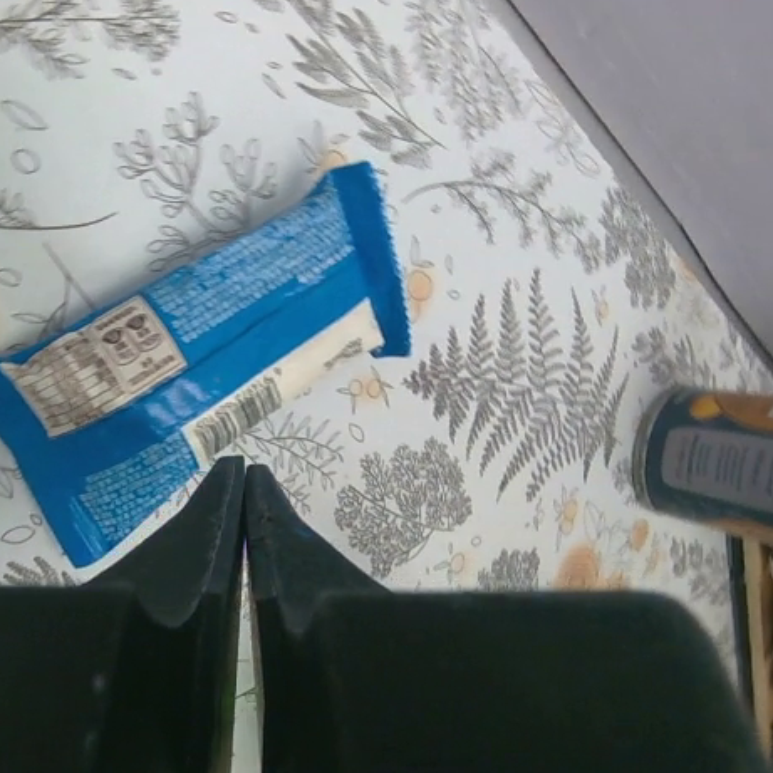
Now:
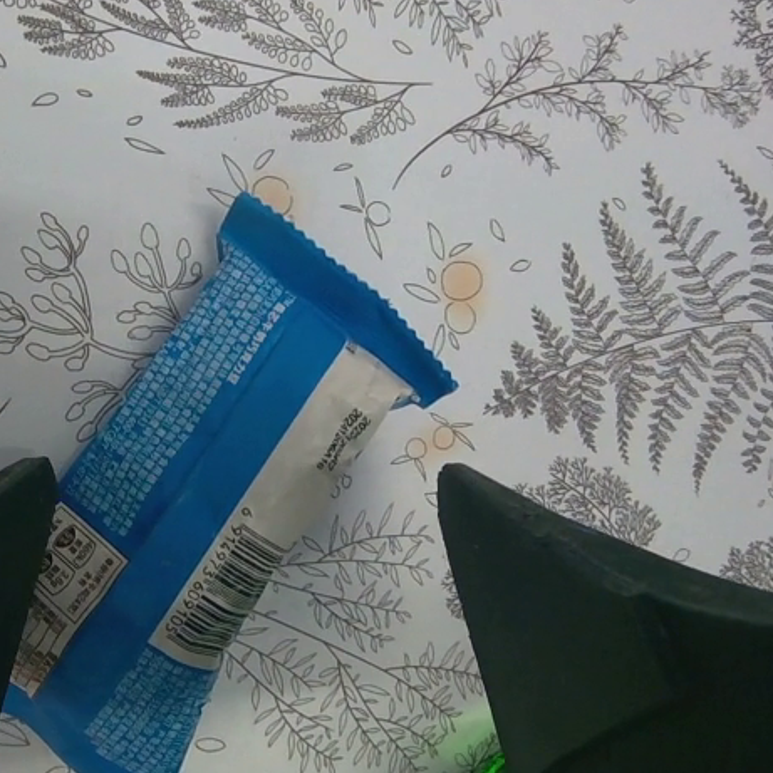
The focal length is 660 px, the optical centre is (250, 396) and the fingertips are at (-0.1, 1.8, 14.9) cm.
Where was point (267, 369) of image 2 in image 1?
[326, 284]
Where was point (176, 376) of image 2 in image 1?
[264, 254]
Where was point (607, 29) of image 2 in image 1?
[543, 172]
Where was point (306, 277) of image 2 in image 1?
[364, 238]
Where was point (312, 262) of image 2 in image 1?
[376, 231]
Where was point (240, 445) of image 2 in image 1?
[290, 325]
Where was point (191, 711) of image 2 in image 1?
[171, 490]
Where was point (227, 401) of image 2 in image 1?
[291, 291]
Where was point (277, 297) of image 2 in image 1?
[347, 241]
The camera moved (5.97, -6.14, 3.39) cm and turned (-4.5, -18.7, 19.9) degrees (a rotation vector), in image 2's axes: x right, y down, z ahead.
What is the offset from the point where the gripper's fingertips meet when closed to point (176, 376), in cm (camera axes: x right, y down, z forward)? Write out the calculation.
Same point in image 1: (264, 254)
Lens distortion: small
Without the rotation = (264, 254) rotated by (4.5, 18.7, -19.9) degrees = (423, 156)
Disparity in x = 423 - 176 = 247 px
Pixels from centre = 423 - 250 = 173 px
Depth = (focal length × move right - pixels from centre × move ahead) / disparity = (660 × 5.97 - 173 × 3.39) / 247 = (3940.2 - 586.47) / 247 = 3353.73 / 247 = 13.6 cm
Right of the camera = (x - centre x) × depth / focal length = (176 - 250) × 13.6 / 660 = -1.5 cm
Down from the camera = (y - centre y) × depth / focal length = (376 - 396) × 13.6 / 660 = -0.4 cm
Offset = (right, down, depth) - fingertips = (-1.5, -0.4, 13.6) - (-0.1, 1.8, 14.9) = (-1.4, -2.2, -1.3) cm
If I closed now, would that point be between the fingertips? no
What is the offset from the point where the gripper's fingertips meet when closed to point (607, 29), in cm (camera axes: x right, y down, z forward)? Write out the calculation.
Same point in image 1: (543, 172)
Lens distortion: small
Without the rotation = (543, 172) rotated by (4.5, 18.7, -19.9) degrees = (731, -97)
Disparity in y = -97 - 29 = -126 px
Pixels from centre = -97 - 396 = -493 px
Depth = (focal length × move down - pixels from centre × move ahead) / disparity = (660 × (-6.14) - (-493) × 3.39) / (-126) = (-4052.4 - (-1671.27)) / (-126) = -2381.13 / (-126) = 18.9 cm
Right of the camera ≈ 10.4 cm
Down from the camera ≈ -10.7 cm
Offset = (right, down, depth) - fingertips = (10.4, -10.7, 18.9) - (-0.1, 1.8, 14.9) = (10.5, -12.5, 4.0) cm
If I closed now, would that point be between the fingertips? no
